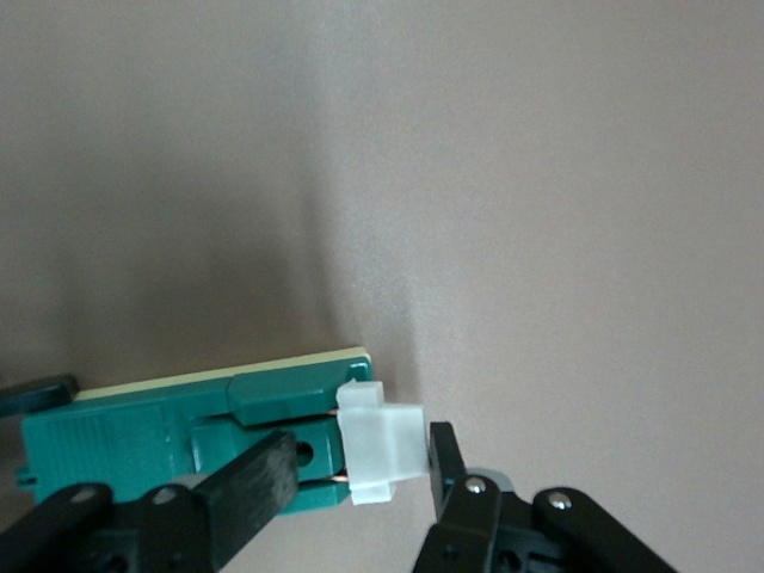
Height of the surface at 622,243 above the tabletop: 0 mm
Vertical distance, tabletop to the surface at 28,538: 95 mm
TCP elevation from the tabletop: 37 mm
